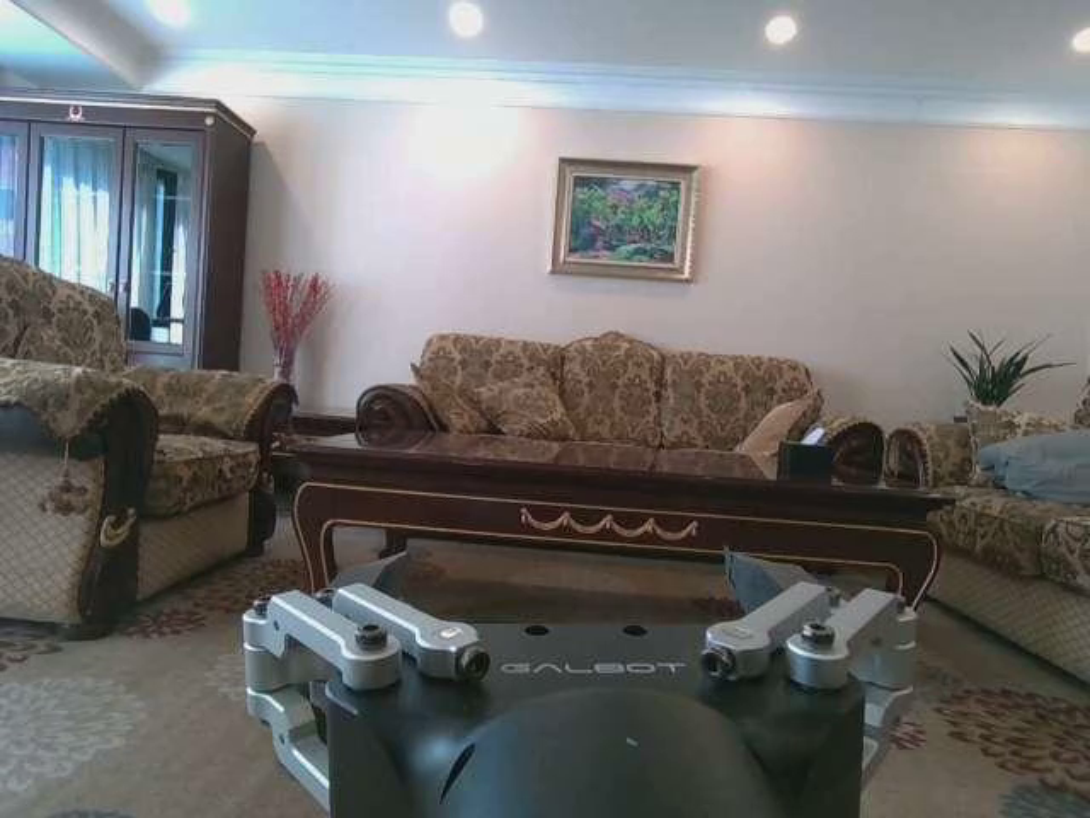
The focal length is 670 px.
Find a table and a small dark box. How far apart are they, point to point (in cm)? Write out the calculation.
Table: pixel (598, 495), depth ≈ 171.2 cm
Small dark box: pixel (806, 462), depth ≈ 185.1 cm
Gap across the image ≈ 59.5 cm
Depth gap = 185.1 - 171.2 = 13.9 cm
Total distance = √(gap across the image² + depth gap²) = √(59.5² + 13.9²) = 61.1 cm
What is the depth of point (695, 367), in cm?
344.6
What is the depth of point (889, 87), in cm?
359.5
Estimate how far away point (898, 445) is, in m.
2.671
